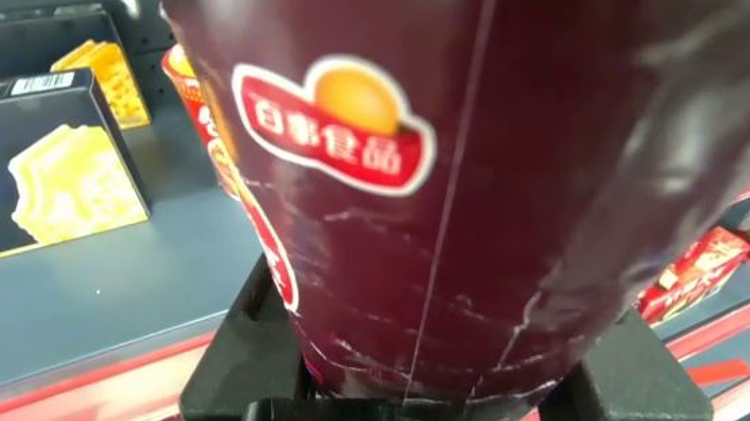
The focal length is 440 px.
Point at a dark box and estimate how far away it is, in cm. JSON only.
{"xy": [42, 178], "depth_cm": 26.6}
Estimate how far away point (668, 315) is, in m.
0.616
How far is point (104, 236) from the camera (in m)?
0.304
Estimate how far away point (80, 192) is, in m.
0.281
